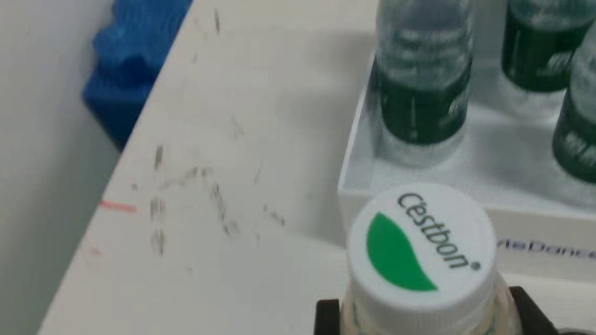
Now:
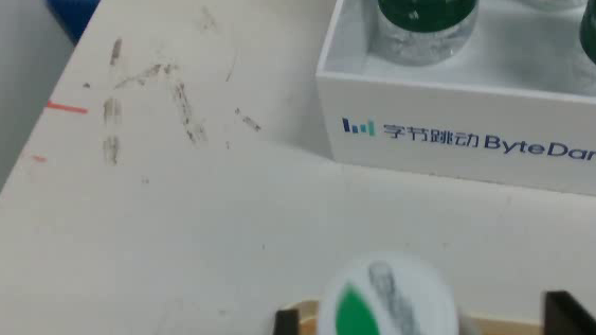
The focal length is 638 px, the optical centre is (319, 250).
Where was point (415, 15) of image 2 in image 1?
[414, 134]
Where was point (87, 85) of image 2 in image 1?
[134, 186]
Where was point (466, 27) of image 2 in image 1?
[456, 139]
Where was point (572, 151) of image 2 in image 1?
[548, 247]
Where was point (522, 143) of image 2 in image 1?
[507, 241]
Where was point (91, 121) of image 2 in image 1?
[140, 218]
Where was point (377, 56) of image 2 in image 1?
[383, 160]
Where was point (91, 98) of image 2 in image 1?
[138, 197]
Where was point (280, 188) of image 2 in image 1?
[304, 275]
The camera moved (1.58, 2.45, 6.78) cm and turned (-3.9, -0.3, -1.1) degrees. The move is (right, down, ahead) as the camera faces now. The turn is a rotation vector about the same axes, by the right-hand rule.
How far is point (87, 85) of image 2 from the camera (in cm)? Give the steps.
Match in image 1: (134, 186)
Lens distortion: small
With the camera's turn undone = (134, 186) rotated by (3.9, 0.3, 1.1) degrees = (138, 138)
Disparity in y = 138 - 85 = 53 px
Pixels from centre = 138 - 250 = -112 px
Depth = (focal length × move down - pixels from centre × move ahead) / disparity = (638 × 2.45 - (-112) × 6.78) / 53 = (1563.1 - (-759.36)) / 53 = 2322.46 / 53 = 43.8 cm
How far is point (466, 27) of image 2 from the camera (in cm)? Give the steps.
Match in image 1: (456, 139)
Lens distortion: small
With the camera's turn undone = (456, 139) rotated by (3.9, 0.3, 1.1) degrees = (464, 96)
Disparity in y = 96 - 27 = 69 px
Pixels from centre = 96 - 250 = -154 px
Depth = (focal length × move down - pixels from centre × move ahead) / disparity = (638 × 2.45 - (-154) × 6.78) / 69 = (1563.1 - (-1044.12)) / 69 = 2607.22 / 69 = 37.8 cm
